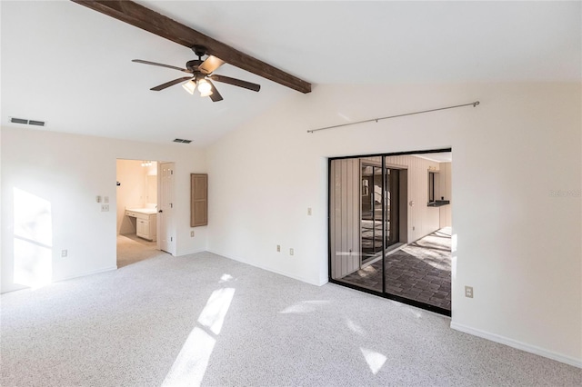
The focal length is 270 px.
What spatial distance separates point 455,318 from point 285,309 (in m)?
1.93

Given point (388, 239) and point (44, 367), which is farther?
point (388, 239)

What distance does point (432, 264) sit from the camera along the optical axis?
4.98 m

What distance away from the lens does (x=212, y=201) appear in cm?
631

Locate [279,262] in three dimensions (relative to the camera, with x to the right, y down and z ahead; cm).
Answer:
(-20, 124, 490)

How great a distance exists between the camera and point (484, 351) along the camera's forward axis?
103 inches

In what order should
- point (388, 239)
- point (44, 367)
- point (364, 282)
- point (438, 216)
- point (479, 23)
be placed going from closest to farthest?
point (479, 23)
point (44, 367)
point (364, 282)
point (388, 239)
point (438, 216)

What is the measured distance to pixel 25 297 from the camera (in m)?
3.88

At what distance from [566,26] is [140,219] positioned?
8700 mm

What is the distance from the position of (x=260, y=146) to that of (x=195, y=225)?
2488 millimetres

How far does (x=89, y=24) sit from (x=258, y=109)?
9.30 feet

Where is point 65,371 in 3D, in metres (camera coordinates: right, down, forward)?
(-1.90, 1.50, 2.32)

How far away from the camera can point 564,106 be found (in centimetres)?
245

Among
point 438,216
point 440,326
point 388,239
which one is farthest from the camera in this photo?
point 438,216

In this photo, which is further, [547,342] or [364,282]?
[364,282]

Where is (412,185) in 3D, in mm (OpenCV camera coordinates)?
(2661, -169, 6020)

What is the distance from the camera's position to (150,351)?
260cm

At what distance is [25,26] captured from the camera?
2.31 meters

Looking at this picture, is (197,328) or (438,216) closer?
(197,328)

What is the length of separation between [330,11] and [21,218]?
16.9 feet

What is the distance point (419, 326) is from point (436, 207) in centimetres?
419

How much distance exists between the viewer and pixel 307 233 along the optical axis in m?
4.45

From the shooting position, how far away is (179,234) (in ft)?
19.8
